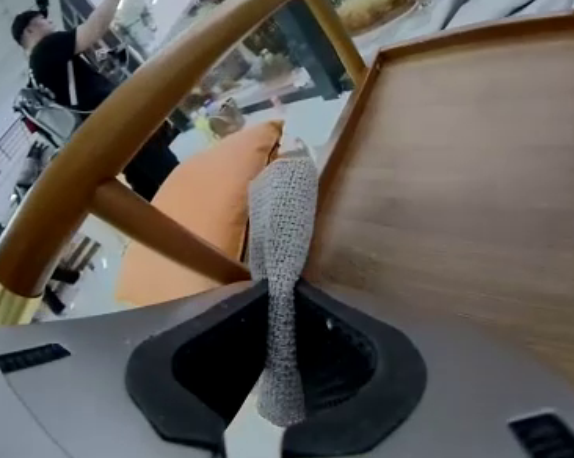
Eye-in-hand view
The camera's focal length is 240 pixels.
Q1. the depth at the spot at x=461, y=353 (inches)? A rough figure will do.
A1. around 3 in

Q2. the depth at the spot at x=284, y=320 (inches)? A rough figure will do.
A2. around 4 in

Q3. the depth at the spot at x=439, y=212 (inches)? A rough figure will do.
A3. around 5 in

Q4. the depth at the spot at x=424, y=57 (inches)? A rough figure will do.
A4. around 7 in

Q5. the depth at the spot at x=469, y=306 (inches)? A rough figure will do.
A5. around 4 in

Q6. the depth at the spot at x=60, y=185 (inches)? A rough figure will do.
A6. around 3 in

